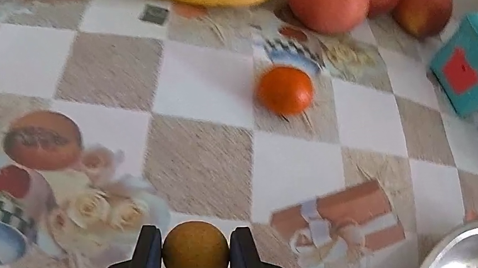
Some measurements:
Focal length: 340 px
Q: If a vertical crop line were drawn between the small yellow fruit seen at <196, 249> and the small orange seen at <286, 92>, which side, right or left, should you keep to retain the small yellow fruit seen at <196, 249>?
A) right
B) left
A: B
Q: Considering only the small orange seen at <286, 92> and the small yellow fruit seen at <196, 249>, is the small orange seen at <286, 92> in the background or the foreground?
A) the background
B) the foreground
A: A
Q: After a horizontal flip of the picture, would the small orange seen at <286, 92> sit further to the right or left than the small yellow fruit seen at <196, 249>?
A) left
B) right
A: A
